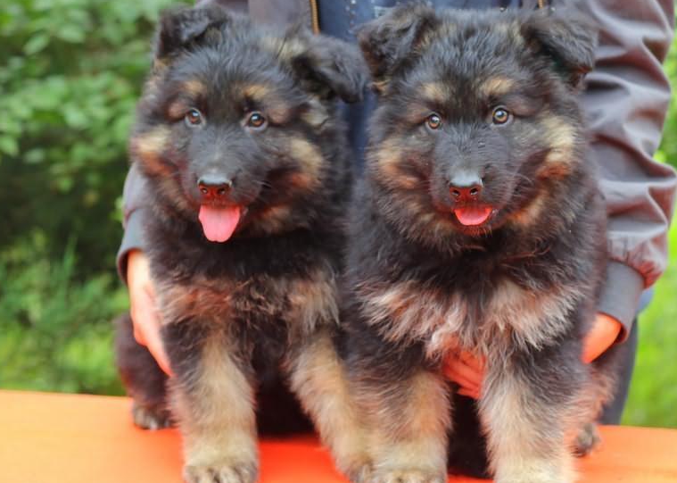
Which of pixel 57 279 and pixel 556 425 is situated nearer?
pixel 556 425

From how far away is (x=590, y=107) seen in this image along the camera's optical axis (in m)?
3.34

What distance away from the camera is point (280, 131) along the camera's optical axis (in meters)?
3.16

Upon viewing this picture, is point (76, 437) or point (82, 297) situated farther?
point (82, 297)

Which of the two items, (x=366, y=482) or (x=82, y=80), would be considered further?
(x=82, y=80)

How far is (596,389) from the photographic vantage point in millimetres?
3302

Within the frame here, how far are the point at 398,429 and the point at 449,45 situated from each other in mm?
1114

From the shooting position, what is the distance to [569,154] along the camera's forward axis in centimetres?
284

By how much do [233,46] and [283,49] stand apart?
6.4 inches

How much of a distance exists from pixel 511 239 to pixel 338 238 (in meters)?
0.61

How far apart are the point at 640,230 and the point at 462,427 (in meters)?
0.87

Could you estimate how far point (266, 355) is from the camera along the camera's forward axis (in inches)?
127

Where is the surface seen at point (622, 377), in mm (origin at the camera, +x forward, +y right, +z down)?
(3858, 1091, 521)

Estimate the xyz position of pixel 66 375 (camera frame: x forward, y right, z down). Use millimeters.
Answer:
(6009, -1619, 796)

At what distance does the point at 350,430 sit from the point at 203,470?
1.53ft

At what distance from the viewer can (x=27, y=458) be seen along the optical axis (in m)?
3.23

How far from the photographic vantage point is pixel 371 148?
2.96 meters

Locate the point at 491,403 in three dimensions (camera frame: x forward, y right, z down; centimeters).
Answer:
(286, 43, 46)

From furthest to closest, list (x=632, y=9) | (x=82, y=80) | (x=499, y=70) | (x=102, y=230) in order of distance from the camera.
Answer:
(x=102, y=230) → (x=82, y=80) → (x=632, y=9) → (x=499, y=70)

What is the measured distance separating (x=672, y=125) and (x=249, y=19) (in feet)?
8.59

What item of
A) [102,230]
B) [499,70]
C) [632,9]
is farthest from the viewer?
[102,230]

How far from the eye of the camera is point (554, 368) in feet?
9.14

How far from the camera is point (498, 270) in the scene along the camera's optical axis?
2852 millimetres
